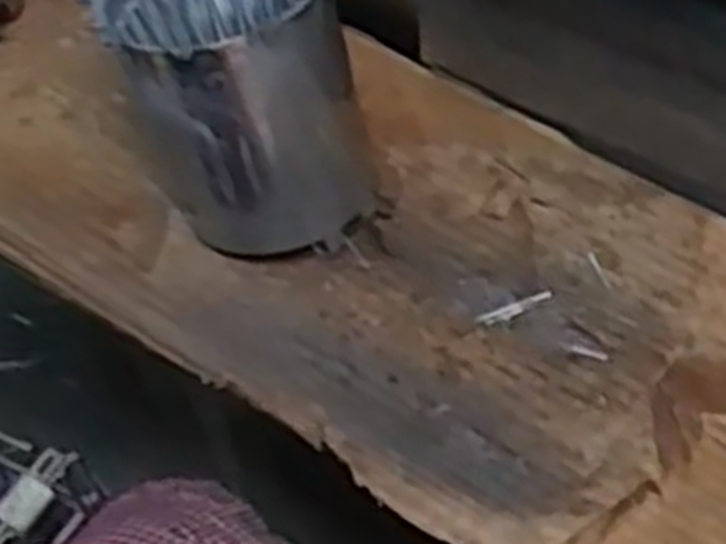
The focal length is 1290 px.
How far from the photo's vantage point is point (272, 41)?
0.50 m

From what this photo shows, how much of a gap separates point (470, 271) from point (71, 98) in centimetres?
21.8

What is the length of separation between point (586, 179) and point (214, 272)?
177mm

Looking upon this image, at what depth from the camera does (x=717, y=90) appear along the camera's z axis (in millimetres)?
550

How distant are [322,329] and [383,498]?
0.273ft

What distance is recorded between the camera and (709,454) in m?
0.51

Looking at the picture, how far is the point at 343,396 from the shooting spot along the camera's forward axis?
54.4 centimetres

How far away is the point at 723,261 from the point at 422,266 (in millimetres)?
138

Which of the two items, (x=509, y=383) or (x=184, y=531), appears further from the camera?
(x=184, y=531)

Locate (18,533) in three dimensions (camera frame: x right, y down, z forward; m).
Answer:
(-0.226, 0.175, 0.881)

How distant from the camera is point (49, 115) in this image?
2.128 ft

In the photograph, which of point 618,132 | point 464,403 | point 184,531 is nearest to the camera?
point 464,403

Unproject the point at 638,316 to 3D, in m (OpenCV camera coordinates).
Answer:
(0.123, 0.020, 0.564)

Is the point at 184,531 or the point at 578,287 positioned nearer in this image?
the point at 578,287

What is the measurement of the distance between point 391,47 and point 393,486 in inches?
10.08

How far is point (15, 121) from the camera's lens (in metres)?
0.65

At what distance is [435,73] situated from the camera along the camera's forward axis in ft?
2.17

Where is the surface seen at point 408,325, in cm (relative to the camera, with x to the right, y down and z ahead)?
(2.0, 2.4, 56.3)

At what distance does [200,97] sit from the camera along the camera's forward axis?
0.51m

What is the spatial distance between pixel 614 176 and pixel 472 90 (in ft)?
0.29

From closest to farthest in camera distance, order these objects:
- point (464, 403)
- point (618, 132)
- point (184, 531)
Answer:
point (464, 403), point (618, 132), point (184, 531)

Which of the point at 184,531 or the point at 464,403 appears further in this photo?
the point at 184,531

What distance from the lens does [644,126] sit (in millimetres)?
593
